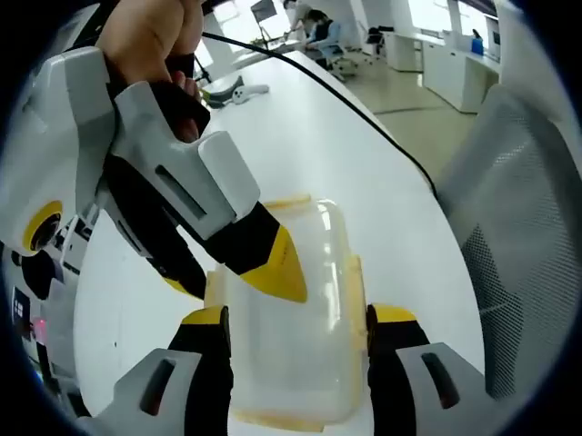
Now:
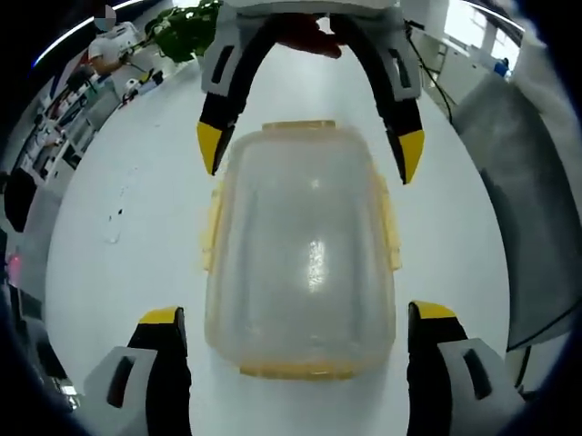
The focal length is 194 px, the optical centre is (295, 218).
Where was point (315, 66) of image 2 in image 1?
[248, 156]
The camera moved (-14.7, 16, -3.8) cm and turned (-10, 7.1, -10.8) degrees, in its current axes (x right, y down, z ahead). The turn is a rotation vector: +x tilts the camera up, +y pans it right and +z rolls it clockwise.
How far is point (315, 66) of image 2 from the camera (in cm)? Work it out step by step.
In image 1: (248, 156)
Lens distortion: too large to triangulate
Depth by eye ≈ 34.8 cm
